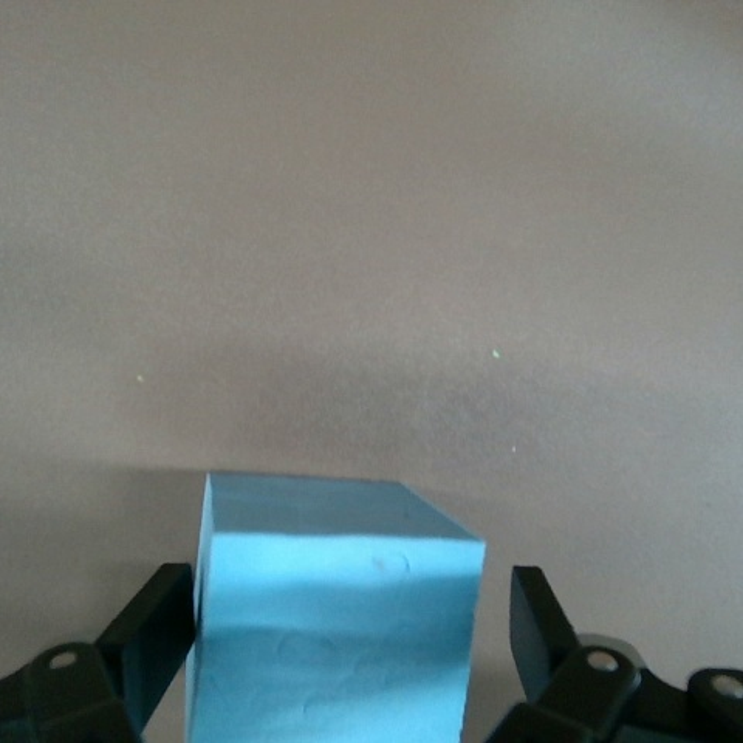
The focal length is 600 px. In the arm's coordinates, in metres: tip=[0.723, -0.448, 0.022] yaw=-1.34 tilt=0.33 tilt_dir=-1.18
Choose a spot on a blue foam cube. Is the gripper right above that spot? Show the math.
Blue foam cube: at (339, 621)
Where the gripper would land: (351, 604)
Offset right in the image ≈ -0.012 m
Offset up in the image ≈ 0.012 m (measured parallel to the ground, though from here the point appears below the landing spot)
Image right, in the arm's axes = (cos(yaw), sin(yaw)) = (cos(-1.34), sin(-1.34)) = (0.229, -0.973)
Image up, in the arm's axes = (-sin(yaw), cos(yaw)) = (0.973, 0.229)
Move = offset right * image right + offset up * image up = -0.012 * (0.229, -0.973) + 0.012 * (0.973, 0.229) = (0.009, 0.014) m
Goal = tip + move = (0.723, -0.448) + (0.009, 0.014) = (0.732, -0.434) m
Distance to move = sqrt(0.009^2 + 0.014^2) = 0.017 m
Lined up (within 0.02 m)? 0.017 < 0.02, so yes
